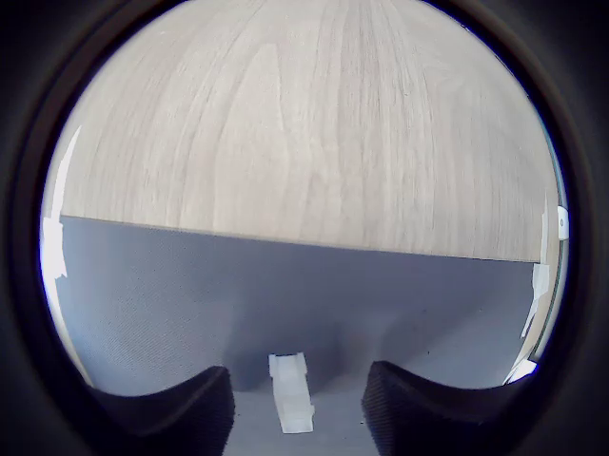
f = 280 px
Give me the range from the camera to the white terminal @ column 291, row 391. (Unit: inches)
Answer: 2.6 inches
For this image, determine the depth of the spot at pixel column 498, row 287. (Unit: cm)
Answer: 9.8 centimetres
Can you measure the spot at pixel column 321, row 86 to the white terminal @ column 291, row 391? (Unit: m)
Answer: 0.102 metres
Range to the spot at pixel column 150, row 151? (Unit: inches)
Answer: 3.0 inches
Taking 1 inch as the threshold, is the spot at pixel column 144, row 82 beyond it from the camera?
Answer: yep
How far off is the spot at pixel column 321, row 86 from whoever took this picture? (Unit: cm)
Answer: 8.2 centimetres
